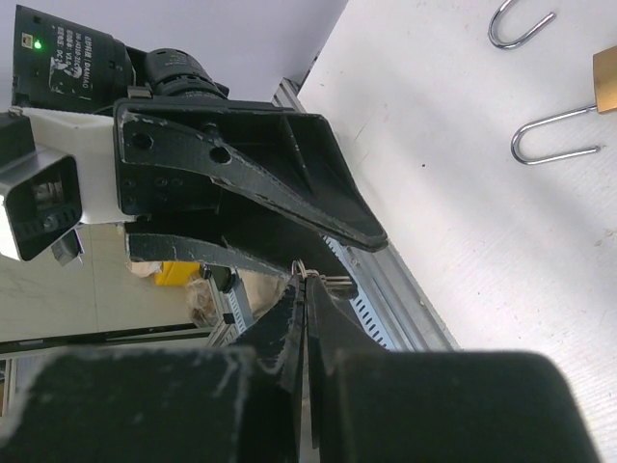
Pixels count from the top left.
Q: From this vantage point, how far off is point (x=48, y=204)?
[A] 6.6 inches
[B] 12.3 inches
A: A
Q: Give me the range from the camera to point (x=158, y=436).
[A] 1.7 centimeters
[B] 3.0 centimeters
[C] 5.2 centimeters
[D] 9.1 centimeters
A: B
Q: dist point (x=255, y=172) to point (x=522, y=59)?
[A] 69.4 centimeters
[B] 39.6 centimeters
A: B
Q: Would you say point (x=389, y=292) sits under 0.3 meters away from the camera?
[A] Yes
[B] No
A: B
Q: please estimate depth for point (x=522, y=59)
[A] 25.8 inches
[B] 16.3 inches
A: B
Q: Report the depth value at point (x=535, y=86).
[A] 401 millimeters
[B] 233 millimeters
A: A
